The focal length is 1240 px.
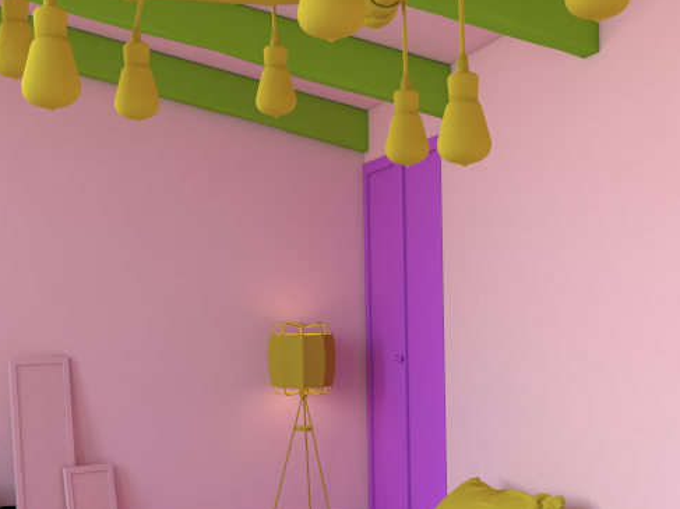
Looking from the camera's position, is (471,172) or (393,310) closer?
(471,172)

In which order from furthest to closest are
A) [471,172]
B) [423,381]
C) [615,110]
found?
[423,381] → [471,172] → [615,110]

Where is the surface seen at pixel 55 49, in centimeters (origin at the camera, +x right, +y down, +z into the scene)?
(-48, -35, 207)

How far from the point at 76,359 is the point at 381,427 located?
6.95 ft

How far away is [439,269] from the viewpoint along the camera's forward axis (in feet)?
23.4

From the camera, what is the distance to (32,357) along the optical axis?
8147 millimetres

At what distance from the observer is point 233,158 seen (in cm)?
852

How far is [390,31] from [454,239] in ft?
3.94

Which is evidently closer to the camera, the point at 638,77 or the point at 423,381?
the point at 638,77

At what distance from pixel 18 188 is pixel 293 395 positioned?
2.35 meters

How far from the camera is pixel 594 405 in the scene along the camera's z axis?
5.23 meters

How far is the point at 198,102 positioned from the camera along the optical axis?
8336mm

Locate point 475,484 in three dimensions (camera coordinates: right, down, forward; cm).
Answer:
(64, 110, 596)

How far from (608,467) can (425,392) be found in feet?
8.02

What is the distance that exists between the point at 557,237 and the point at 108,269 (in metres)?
3.72

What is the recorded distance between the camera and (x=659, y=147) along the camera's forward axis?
4.68 meters

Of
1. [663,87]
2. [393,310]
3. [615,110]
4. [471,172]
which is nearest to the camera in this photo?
[663,87]

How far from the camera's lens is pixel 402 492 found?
788 centimetres

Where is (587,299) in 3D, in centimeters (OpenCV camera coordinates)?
(103, 19, 528)

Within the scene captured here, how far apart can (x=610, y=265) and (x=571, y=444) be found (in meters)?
0.86

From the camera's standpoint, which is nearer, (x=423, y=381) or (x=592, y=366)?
(x=592, y=366)

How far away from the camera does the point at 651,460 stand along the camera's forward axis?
476 cm

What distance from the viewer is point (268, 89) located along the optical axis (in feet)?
9.99
